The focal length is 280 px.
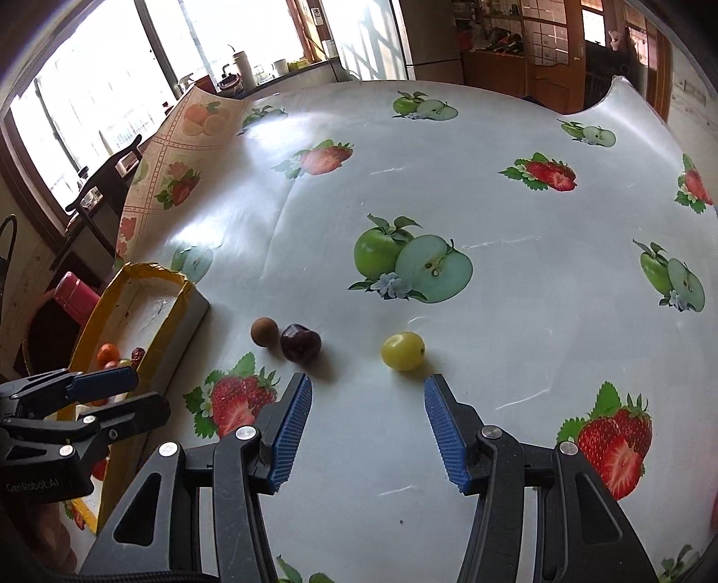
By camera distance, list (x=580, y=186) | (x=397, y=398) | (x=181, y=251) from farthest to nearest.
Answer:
(x=181, y=251) > (x=580, y=186) > (x=397, y=398)

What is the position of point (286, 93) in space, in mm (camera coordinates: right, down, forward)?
(-140, -380, 361)

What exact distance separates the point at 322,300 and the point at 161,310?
0.216 metres

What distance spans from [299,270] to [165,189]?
1.160ft

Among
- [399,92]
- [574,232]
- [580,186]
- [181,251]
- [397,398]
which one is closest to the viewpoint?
[397,398]

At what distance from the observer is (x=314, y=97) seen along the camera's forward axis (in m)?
0.347

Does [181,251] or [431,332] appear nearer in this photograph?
[431,332]

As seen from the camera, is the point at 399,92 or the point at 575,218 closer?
the point at 575,218

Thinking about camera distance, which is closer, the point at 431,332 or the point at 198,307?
the point at 431,332

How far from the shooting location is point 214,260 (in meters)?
0.263

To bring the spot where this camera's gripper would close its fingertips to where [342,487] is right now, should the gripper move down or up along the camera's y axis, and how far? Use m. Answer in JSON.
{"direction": "down", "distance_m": 0.067}

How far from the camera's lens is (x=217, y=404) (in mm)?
186

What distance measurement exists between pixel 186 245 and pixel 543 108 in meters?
0.566

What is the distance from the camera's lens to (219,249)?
0.266 m

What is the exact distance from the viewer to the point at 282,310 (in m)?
0.214

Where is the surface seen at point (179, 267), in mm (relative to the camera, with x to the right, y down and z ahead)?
(-231, -52, 282)

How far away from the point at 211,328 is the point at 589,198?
0.394 meters

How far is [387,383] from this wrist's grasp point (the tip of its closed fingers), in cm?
4.2

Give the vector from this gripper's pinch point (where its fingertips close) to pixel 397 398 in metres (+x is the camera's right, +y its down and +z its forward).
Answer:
(0.018, 0.018, 0.031)

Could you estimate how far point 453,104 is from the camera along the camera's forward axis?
304 millimetres

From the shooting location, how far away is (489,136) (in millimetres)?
267

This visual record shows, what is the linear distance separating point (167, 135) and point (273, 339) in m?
0.432

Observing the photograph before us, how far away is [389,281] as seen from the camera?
20.4 cm

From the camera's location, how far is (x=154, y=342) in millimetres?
182

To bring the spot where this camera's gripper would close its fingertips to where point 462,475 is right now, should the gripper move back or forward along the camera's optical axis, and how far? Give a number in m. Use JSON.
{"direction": "back", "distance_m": 0.063}

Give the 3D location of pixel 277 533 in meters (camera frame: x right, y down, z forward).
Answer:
(-0.055, 0.139, 0.122)

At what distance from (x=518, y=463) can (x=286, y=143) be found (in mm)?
395
